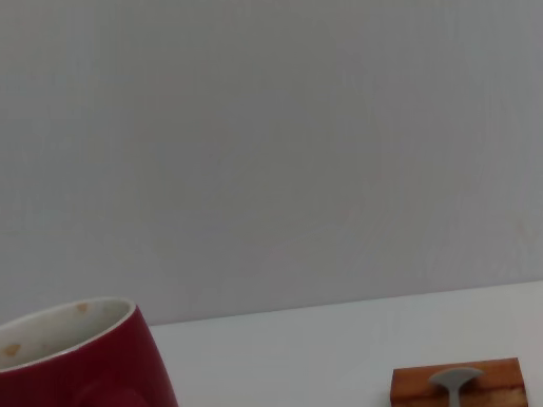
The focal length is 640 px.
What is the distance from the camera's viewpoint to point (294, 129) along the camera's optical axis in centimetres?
45.8

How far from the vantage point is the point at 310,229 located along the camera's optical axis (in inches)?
18.74

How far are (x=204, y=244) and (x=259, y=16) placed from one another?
6.97 inches

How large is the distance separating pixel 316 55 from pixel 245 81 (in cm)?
5.5

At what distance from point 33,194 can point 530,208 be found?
1.243 feet

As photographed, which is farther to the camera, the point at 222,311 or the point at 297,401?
the point at 222,311

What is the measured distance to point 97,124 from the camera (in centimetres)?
49.1

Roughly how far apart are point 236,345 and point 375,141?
0.568 ft

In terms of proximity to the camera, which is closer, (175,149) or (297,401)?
(297,401)

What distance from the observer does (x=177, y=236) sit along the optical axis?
502mm

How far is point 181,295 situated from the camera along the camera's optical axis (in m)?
0.516

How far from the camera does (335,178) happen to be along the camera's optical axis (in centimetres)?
46.1

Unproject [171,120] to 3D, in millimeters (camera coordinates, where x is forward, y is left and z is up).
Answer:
(477, 75, 62)

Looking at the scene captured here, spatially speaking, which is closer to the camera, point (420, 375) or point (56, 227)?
point (420, 375)

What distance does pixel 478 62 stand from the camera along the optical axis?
1.382 ft

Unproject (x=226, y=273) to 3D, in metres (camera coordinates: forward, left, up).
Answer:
(0.502, 0.036, -0.055)

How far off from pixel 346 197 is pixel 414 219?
5.1 centimetres

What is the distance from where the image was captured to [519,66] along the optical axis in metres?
0.417

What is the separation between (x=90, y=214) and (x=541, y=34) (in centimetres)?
35.4

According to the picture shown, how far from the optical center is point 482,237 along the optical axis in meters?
0.450

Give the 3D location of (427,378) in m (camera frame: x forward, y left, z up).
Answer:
(0.313, -0.076, -0.085)
